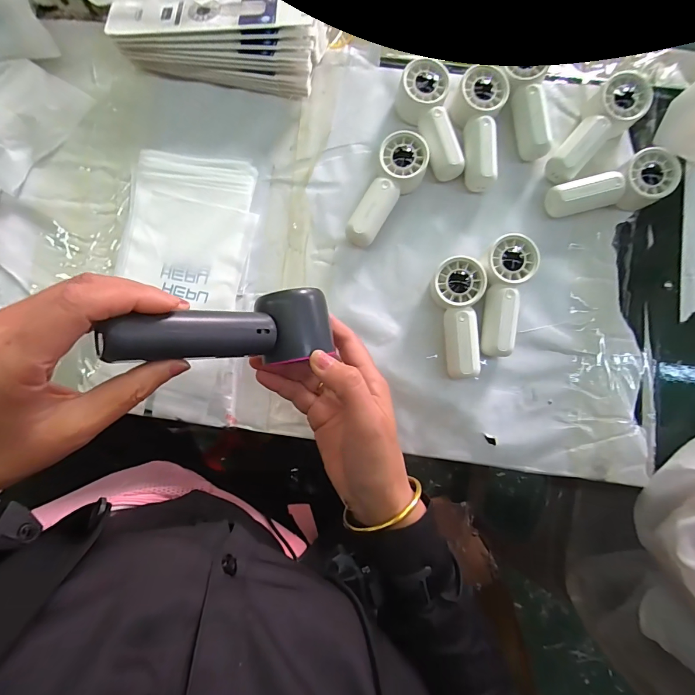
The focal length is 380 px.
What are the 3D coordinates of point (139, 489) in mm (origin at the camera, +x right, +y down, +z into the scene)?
(-211, 144, 384)

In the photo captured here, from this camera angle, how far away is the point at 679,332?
14.43 inches

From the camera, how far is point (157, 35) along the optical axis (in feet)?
1.17

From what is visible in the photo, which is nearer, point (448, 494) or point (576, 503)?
point (576, 503)

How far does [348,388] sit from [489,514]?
802 mm

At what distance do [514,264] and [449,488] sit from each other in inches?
33.18

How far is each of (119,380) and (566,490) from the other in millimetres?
690

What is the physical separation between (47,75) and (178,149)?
0.493 ft

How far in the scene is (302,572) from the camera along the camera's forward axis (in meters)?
0.24

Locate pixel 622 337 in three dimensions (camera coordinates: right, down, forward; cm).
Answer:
(26.8, -0.9, 36.8)

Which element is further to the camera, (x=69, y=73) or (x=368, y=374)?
(x=69, y=73)

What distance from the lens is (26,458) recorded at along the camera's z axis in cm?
19.5

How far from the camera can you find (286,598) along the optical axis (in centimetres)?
21.2

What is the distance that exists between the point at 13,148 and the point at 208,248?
0.22m

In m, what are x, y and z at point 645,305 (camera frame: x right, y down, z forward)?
(0.292, -0.041, 0.372)

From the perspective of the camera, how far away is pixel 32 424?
19.0 cm

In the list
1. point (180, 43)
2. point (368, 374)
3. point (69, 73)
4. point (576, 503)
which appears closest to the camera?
point (368, 374)

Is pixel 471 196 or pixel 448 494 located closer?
pixel 471 196

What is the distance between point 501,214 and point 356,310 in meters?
0.18

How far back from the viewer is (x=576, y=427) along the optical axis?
1.191ft

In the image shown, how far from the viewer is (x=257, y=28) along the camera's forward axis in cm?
35.1

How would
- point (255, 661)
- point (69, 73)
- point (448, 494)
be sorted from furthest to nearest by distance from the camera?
point (448, 494) > point (69, 73) > point (255, 661)

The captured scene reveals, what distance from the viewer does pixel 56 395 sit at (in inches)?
7.79
